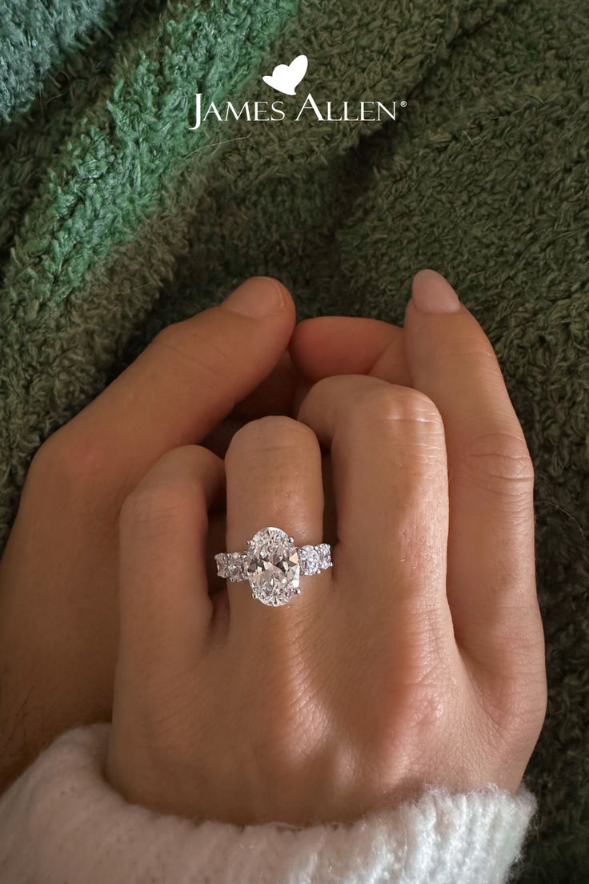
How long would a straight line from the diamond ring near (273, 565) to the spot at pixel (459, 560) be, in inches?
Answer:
1.5 inches
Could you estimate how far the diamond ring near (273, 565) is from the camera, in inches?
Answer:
8.4 inches
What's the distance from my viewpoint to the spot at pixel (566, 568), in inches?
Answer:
9.6 inches
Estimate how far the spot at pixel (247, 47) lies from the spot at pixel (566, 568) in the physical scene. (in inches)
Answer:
4.7 inches
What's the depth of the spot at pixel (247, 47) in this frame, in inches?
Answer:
9.4 inches
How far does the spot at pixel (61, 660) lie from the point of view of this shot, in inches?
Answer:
9.5 inches
